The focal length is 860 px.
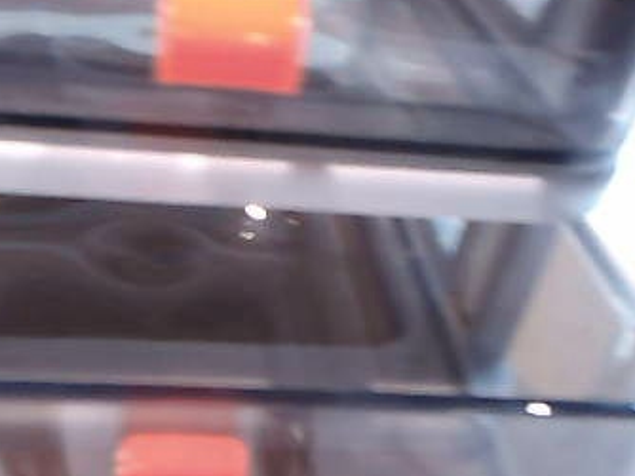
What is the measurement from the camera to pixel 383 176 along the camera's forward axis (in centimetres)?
12.0

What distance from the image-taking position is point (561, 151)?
0.13 metres

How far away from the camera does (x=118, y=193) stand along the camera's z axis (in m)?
0.11

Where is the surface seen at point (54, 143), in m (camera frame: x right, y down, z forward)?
(-0.033, -0.012, 0.108)

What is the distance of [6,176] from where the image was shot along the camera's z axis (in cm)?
10.8

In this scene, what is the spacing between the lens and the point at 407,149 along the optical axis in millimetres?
121

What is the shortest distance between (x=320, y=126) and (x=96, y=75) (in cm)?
3.0

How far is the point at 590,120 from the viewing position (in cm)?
12.7

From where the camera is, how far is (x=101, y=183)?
112 millimetres

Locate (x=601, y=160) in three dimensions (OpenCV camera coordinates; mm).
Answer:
(41, -11, 129)

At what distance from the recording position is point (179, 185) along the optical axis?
11.5 cm

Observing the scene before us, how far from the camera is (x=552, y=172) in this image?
0.13m

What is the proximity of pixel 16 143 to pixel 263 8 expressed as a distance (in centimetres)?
3.6

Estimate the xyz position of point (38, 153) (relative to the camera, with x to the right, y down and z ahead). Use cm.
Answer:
(-3.5, -1.1, 10.7)
